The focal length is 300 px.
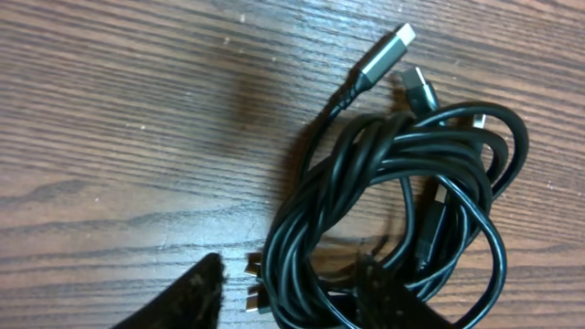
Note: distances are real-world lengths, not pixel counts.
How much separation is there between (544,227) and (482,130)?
0.09 m

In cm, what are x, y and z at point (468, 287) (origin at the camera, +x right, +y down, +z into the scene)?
(10.0, 7.0, 16.8)

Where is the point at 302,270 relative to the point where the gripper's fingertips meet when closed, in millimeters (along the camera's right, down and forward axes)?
(4, 9, 25)

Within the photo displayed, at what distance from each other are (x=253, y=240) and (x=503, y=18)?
15.1cm

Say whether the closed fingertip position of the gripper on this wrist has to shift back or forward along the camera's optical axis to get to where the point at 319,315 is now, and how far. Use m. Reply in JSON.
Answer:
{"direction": "forward", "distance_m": 0.031}

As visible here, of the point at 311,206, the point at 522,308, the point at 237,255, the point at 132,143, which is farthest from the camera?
the point at 522,308

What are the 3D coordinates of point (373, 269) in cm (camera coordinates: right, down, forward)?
(2.2, 2.8, 8.1)

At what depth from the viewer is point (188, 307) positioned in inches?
2.61

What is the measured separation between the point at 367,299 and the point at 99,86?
0.13 meters

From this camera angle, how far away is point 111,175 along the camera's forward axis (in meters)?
0.13

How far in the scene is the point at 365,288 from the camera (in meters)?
0.09

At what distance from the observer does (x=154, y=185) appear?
0.442ft

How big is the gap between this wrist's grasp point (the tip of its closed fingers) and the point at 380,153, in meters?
0.05

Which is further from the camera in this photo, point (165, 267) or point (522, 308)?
point (522, 308)

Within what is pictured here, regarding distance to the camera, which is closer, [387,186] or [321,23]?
[321,23]

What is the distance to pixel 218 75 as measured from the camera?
0.405 feet

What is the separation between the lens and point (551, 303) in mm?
178

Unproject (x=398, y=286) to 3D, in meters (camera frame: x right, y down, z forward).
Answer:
(0.025, 0.029, 0.071)

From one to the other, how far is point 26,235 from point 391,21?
189 millimetres

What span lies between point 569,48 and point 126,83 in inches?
7.70

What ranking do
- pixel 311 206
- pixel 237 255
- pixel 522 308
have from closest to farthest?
pixel 311 206 → pixel 237 255 → pixel 522 308

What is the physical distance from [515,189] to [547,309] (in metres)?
0.09

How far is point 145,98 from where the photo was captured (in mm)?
123

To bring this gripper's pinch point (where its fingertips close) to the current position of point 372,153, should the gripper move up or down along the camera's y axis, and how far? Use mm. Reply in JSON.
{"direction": "up", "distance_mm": 37}

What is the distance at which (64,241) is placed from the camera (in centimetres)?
13.8

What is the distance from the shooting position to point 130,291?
5.87 inches
